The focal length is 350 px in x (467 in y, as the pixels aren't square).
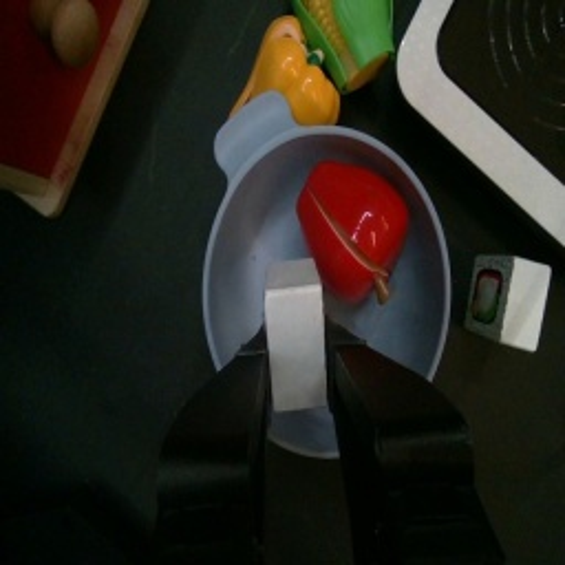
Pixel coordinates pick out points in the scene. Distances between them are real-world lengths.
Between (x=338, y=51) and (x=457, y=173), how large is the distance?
9.7cm

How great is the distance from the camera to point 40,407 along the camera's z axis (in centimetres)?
23.1

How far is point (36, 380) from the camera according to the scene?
0.230 meters

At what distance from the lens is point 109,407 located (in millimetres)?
230

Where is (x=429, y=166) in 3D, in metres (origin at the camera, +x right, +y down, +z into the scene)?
(0.092, -0.056, 0.217)

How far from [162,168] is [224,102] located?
0.050m

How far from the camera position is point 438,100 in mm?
186

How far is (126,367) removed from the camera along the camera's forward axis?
0.228 m

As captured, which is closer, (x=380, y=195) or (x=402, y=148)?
(x=380, y=195)

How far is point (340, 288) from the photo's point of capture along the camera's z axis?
17.3 cm

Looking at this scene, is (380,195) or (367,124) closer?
(380,195)

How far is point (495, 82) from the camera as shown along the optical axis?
19.6 cm

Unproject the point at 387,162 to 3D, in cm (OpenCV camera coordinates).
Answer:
(5.1, -4.6, 17.0)

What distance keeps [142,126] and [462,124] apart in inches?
7.47

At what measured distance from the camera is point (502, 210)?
0.217 m

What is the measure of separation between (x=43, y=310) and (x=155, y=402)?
8.8cm

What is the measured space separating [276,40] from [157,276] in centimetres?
12.9

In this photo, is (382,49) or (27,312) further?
(27,312)

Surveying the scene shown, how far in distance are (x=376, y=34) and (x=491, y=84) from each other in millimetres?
75

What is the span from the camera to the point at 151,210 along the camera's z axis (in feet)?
0.726

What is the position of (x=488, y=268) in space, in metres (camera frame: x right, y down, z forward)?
(0.122, -0.008, 0.205)
